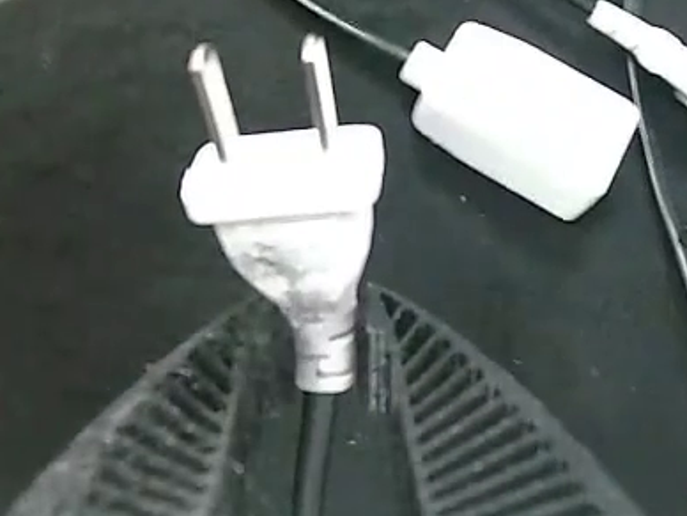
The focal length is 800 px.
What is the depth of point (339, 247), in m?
0.108
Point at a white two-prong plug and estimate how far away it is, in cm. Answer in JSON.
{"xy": [284, 190], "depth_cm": 10.1}
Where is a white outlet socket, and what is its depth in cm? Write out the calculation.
Pixel: (517, 117)
Endpoints: (409, 53), (615, 171)
Span in the image = sqrt((615 - 409)^2 + (171 - 53)^2) = 237 px
Actual span: about 5.7 cm
Distance = focal length * actual span / span in the image = 800 * 5.7 / 237 = 19.2 cm
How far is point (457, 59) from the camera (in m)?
0.195
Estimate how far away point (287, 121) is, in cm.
19.8
